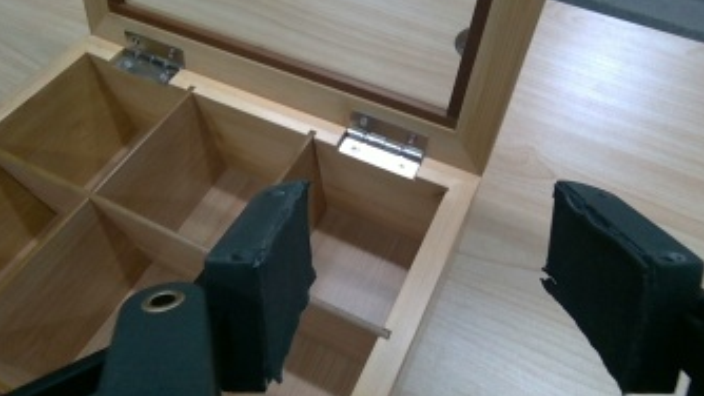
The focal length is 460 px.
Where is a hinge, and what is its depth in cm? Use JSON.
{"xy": [376, 142], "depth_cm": 21.2}
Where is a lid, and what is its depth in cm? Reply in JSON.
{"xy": [323, 22], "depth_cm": 37.5}
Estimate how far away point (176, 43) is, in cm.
23.3
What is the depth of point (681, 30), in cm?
142.7
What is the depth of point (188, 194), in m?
0.258
